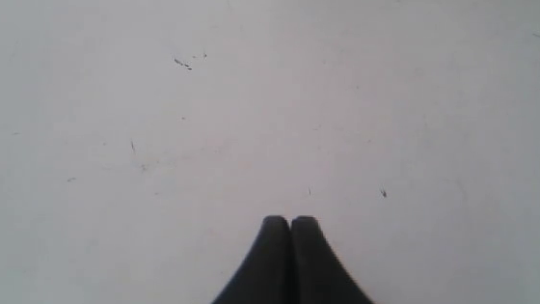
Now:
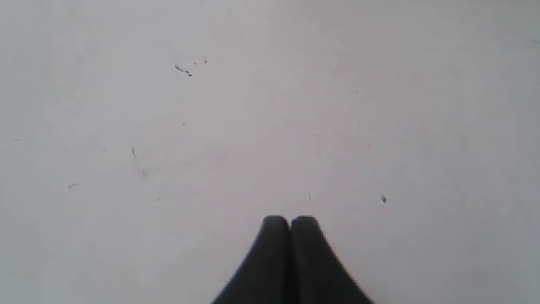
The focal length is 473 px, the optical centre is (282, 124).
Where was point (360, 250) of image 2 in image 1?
[359, 246]
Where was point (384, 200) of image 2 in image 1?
[384, 194]
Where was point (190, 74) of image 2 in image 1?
[189, 68]
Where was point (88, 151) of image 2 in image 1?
[86, 145]
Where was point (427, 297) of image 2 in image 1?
[426, 293]
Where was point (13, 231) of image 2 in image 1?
[11, 225]
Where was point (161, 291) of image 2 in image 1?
[160, 287]
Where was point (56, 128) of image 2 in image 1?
[54, 122]
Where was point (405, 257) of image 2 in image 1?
[404, 252]
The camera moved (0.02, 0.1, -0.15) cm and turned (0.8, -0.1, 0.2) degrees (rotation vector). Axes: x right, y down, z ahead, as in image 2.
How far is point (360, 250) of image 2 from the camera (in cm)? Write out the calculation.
Same point in image 1: (359, 246)
Lens distortion: small
Without the rotation = (359, 246) rotated by (-0.8, 0.1, -0.2) degrees = (361, 253)
Shift in y = 253 - 250 = 3 px, too small to triangulate
Estimated depth ~ 23.2 cm
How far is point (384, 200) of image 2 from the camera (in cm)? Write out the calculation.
Same point in image 1: (384, 194)
Lens distortion: small
Without the rotation = (384, 194) rotated by (-0.8, 0.1, -0.2) degrees = (385, 200)
Shift in x = 385 - 384 = 1 px, too small to triangulate
Estimated depth ~ 25.4 cm
